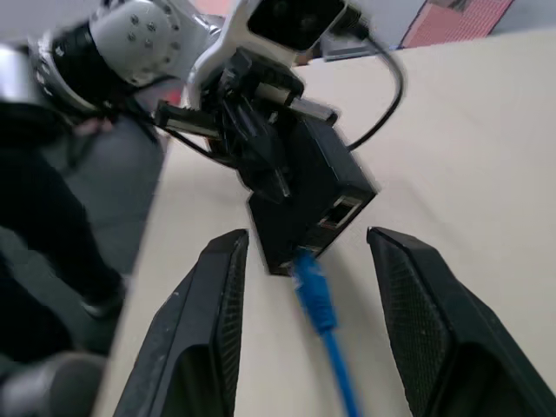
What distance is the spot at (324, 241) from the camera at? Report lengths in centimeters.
Close to 16.0 cm.
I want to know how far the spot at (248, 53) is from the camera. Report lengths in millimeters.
About 181 mm.
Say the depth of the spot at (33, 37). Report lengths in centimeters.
Approximately 25.6 cm.
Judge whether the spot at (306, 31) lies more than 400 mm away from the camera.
no
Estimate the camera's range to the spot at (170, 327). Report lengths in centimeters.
Maybe 6.1 cm.
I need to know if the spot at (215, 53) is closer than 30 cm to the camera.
yes
